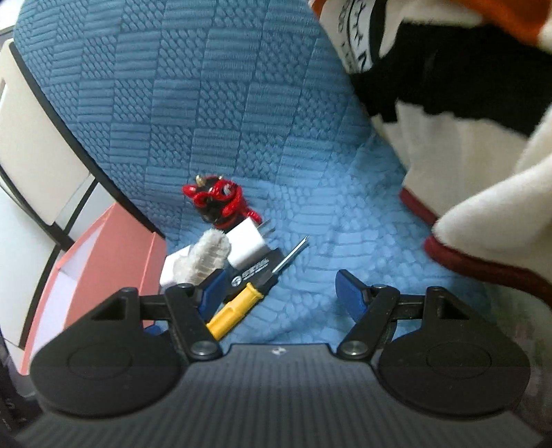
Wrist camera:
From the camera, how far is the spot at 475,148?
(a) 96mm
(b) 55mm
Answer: (a) 96mm
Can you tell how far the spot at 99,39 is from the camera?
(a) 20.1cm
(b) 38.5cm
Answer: (a) 20.1cm
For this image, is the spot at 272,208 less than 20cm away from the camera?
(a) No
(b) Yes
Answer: (a) No
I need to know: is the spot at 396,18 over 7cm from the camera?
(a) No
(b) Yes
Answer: (b) Yes
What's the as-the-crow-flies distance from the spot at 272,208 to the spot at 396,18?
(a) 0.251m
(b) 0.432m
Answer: (a) 0.251m
